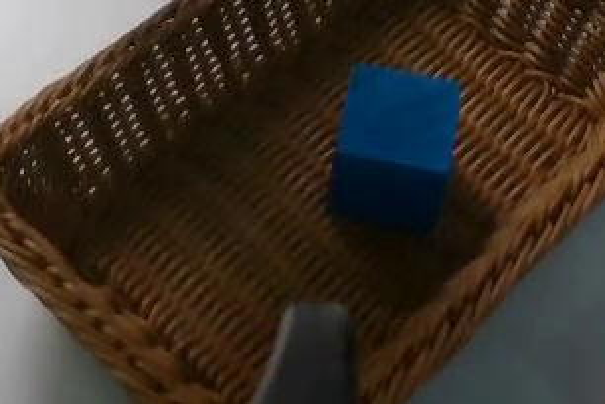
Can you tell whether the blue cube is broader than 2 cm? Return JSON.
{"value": true}
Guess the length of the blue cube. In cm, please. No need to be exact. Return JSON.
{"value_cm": 7}
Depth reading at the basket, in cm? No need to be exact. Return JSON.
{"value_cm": 56}
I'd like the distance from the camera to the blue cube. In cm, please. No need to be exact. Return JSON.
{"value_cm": 52}
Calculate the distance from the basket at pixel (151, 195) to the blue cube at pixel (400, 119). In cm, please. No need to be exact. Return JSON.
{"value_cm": 12}
